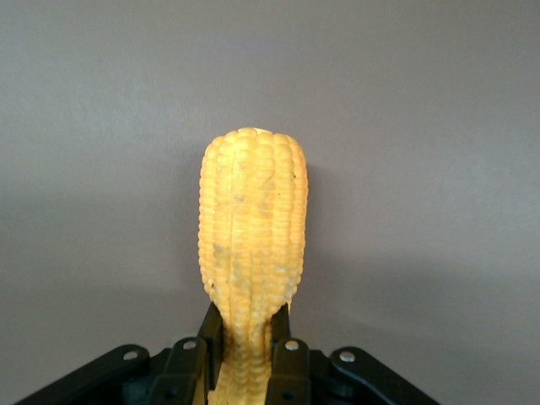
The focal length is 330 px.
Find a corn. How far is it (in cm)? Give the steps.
Location: (254, 173)
Opposite edges: (200, 265), (302, 268)
Size in the image = √((302 − 200)² + (268 − 265)²) = 102 px
Real size ≈ 4.5 cm
Distance from the camera = focal length × real size ÷ size in the image = 330 × 4.5 ÷ 102 = 14.6 cm
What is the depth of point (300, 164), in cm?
14.7
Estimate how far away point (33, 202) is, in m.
0.194
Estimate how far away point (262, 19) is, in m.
0.189
